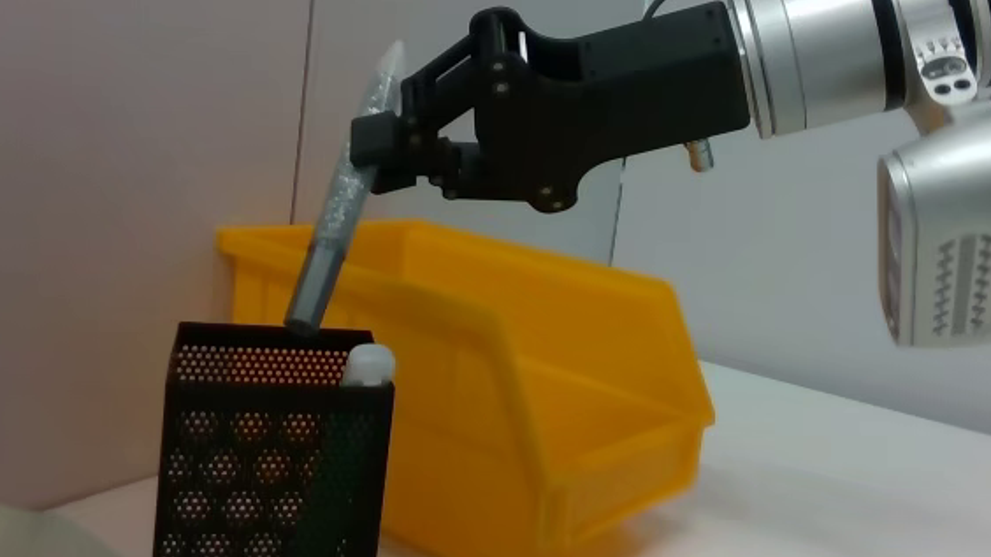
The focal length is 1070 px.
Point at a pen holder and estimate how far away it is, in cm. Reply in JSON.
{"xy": [274, 448], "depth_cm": 34.3}
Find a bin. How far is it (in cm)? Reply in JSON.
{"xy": [552, 413], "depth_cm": 56.9}
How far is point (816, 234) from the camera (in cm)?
86.5
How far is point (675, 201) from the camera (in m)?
0.917
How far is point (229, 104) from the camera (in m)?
0.528
